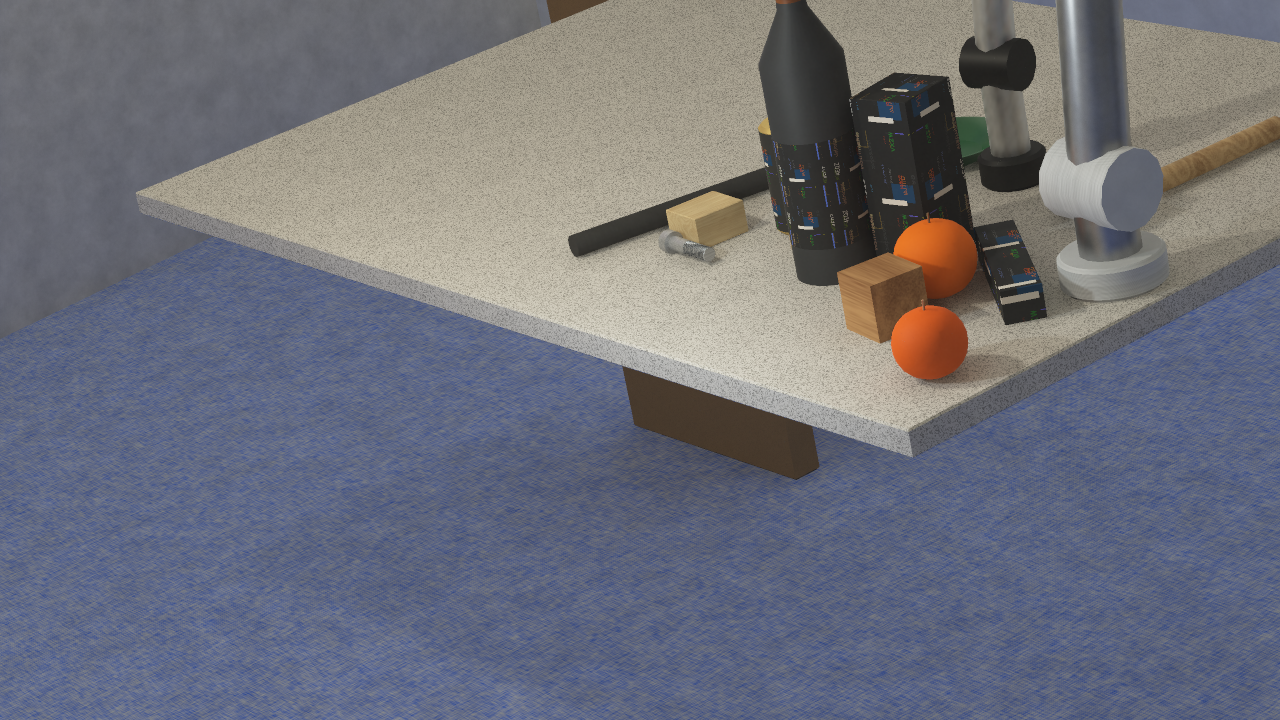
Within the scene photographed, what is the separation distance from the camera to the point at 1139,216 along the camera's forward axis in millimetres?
3270

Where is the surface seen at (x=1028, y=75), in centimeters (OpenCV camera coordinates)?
(41.3, -30.2, 359.1)

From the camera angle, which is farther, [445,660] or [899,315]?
[445,660]

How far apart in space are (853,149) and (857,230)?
3.33 inches

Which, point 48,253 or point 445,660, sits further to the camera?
point 48,253

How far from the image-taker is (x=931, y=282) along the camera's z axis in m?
3.341

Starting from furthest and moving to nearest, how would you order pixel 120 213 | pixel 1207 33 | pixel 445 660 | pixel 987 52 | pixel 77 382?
pixel 120 213
pixel 77 382
pixel 445 660
pixel 1207 33
pixel 987 52

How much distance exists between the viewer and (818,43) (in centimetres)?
338.5

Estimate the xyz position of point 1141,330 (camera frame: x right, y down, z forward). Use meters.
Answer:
(0.484, -0.028, 3.264)

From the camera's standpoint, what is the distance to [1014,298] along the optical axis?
3.272 metres

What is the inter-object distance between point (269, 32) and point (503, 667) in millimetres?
2408

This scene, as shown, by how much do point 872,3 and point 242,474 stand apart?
1784 mm

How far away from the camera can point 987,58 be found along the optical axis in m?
3.573

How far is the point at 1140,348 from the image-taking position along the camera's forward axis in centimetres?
547.3

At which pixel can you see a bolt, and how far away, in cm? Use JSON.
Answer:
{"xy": [684, 246], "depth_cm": 360.7}

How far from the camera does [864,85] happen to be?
404.7 cm

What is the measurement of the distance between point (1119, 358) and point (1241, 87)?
66.74 inches

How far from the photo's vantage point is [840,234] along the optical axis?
3445 millimetres
